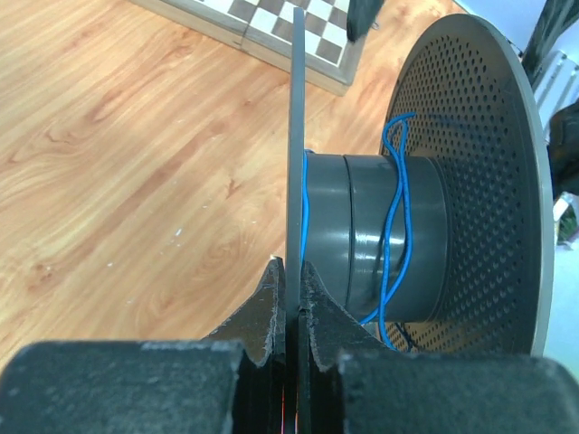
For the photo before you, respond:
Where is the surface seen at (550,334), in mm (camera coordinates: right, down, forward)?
(322, 144, 471)

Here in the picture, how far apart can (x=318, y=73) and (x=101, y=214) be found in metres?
0.30

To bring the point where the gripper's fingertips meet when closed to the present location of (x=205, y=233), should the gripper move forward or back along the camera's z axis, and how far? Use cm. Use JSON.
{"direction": "forward", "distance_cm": 25.5}

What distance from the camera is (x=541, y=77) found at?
63.8 cm

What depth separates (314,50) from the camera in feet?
1.60

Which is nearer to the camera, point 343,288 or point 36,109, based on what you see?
point 343,288

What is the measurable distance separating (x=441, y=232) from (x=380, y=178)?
0.03 m

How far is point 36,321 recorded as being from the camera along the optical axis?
340 millimetres

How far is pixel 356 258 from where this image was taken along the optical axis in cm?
15.2

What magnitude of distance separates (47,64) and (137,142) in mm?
127

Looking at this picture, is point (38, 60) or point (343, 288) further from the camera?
point (38, 60)

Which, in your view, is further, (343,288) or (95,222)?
(95,222)

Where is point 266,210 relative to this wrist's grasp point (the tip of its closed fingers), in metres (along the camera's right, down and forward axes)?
(-0.026, -0.026, 0.282)

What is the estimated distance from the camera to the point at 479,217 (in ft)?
0.42

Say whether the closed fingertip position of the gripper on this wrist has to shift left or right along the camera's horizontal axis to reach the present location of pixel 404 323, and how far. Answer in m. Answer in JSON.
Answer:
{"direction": "right", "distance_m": 0.050}

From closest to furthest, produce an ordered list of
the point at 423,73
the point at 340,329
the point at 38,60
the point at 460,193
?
the point at 340,329
the point at 460,193
the point at 423,73
the point at 38,60

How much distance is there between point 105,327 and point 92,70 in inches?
10.80

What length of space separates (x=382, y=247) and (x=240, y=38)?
405mm

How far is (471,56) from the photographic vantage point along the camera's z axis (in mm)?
143

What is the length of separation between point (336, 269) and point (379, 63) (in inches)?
18.53

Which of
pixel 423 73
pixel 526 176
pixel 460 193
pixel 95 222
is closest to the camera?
pixel 526 176

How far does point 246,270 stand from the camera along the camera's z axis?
40.4 cm

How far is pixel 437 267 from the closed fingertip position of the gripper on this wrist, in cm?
5.7

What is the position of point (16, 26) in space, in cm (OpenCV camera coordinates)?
(-29.2, -20.4, 42.1)

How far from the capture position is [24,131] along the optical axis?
15.30 inches

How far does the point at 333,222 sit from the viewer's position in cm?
15.1

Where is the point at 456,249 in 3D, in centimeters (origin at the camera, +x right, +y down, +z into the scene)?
(6.1, 1.2, 14.2)
